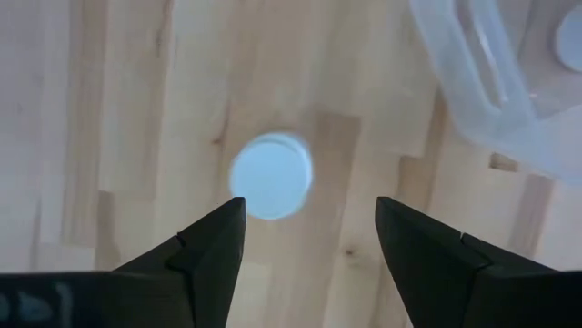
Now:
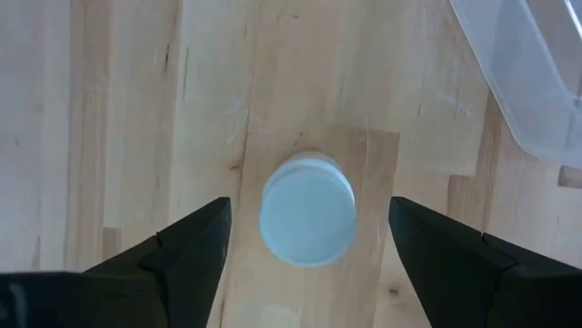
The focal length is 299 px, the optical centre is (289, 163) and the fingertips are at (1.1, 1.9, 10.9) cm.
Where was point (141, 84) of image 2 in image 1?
[134, 63]
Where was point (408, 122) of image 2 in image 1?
[369, 109]
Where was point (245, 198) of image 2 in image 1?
[224, 167]
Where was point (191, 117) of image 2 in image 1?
[179, 96]
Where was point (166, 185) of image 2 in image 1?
[156, 155]
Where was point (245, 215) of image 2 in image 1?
[223, 181]
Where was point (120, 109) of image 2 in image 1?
[115, 85]
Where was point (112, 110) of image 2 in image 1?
[107, 85]
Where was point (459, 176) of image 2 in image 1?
[409, 157]
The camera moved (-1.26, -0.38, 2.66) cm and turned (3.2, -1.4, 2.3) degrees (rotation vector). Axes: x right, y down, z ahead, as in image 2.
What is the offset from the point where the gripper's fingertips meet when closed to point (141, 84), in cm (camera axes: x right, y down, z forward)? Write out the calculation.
Same point in image 1: (134, 63)
Lens distortion: small
Without the rotation = (134, 63) rotated by (-3.2, 1.4, -2.3) degrees = (142, 88)
Shift in y = 88 - 84 = 4 px, too small to triangulate
Estimated depth: about 18.3 cm
Right of the camera: about -9.2 cm
Down from the camera: about -4.9 cm
Offset = (right, down, depth) - fingertips = (-9.2, -4.9, 18.3) - (1.1, 1.9, 10.9) = (-10.3, -6.8, 7.4) cm
Is that point where the fingertips would close? no
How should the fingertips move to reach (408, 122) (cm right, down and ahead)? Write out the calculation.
Same point in image 1: (369, 109)
Lens distortion: small
Without the rotation = (369, 109) rotated by (-3.2, 1.4, -2.3) degrees = (374, 122)
Shift in x = 374 - 408 = -34 px
Pixels from centre = 374 - 289 = 85 px
Depth = (focal length * move right - pixels from centre * move ahead) / shift = (299 * (-1.26) - 85 * 2.66) / (-34) = (-376.74 - 226.1) / (-34) = -602.84 / (-34) = 17.7 cm
Right of the camera = (x - centre x) * depth / focal length = (408 - 289) * 17.7 / 299 = 7.0 cm
Down from the camera = (y - centre y) * depth / focal length = (122 - 163) * 17.7 / 299 = -2.4 cm
Offset = (right, down, depth) - fingertips = (7.0, -2.4, 17.7) - (1.1, 1.9, 10.9) = (5.9, -4.3, 6.8) cm
Is that point where the fingertips would close? no
